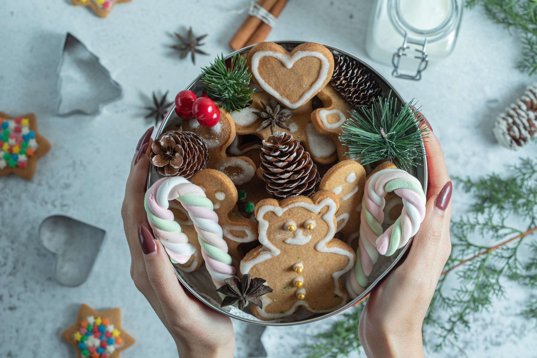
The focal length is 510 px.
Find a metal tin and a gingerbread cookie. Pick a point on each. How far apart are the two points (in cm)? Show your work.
Metal tin: pixel (413, 171), depth ≈ 36.4 cm
Gingerbread cookie: pixel (299, 256), depth ≈ 35.2 cm
Difference across the image ≈ 10.0 cm
Depth difference = 36.4 - 35.2 = 1.2 cm
Distance = √(difference across the image² + depth difference²) = √(10.0² + 1.2²) = 10.1 cm
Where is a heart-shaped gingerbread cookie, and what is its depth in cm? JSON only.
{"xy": [291, 71], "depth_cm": 35.6}
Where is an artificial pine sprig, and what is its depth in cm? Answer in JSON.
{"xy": [385, 133], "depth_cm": 34.2}
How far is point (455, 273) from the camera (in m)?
0.494
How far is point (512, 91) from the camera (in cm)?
49.8
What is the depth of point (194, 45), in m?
0.488
